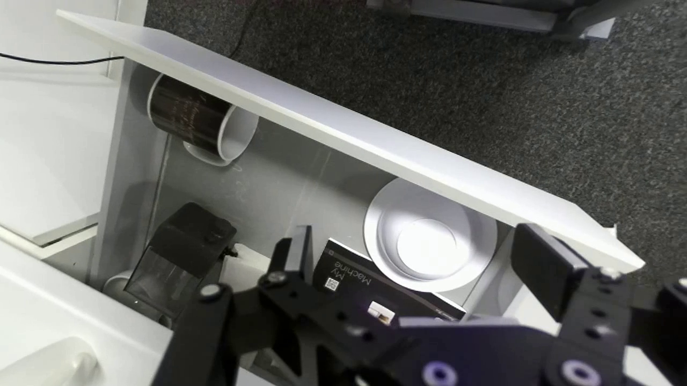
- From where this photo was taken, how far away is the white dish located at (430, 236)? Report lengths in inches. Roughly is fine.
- 18 inches
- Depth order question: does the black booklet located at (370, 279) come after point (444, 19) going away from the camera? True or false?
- false
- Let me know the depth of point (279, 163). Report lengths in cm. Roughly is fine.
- 51 centimetres
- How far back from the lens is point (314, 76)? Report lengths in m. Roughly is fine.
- 1.17 metres
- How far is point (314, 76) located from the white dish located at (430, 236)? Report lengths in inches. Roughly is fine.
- 34 inches
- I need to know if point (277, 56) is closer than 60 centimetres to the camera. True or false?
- false
